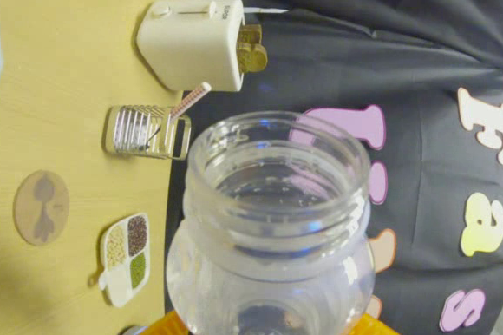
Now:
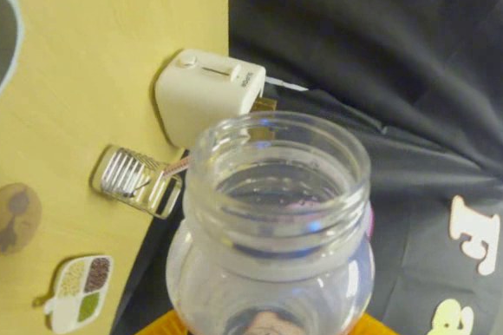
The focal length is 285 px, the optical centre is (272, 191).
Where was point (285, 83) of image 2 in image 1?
[264, 9]
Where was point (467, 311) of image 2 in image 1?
[497, 205]
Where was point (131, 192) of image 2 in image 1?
[145, 144]
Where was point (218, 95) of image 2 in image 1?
[201, 33]
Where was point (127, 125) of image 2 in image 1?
[121, 84]
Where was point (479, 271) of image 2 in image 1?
[499, 161]
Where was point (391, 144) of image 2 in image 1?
[385, 46]
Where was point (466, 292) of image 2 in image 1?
[491, 185]
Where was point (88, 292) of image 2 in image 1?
[133, 255]
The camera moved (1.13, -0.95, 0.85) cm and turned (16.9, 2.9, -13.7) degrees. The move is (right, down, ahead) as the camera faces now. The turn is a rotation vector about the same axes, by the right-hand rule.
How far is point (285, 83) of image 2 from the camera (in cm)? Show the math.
Match in image 1: (264, 9)
Lens distortion: too large to triangulate
Estimated depth ≈ 100.8 cm
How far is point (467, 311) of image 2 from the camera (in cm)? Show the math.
Match in image 1: (497, 205)
Lens distortion: too large to triangulate
Estimated depth ≈ 76.5 cm
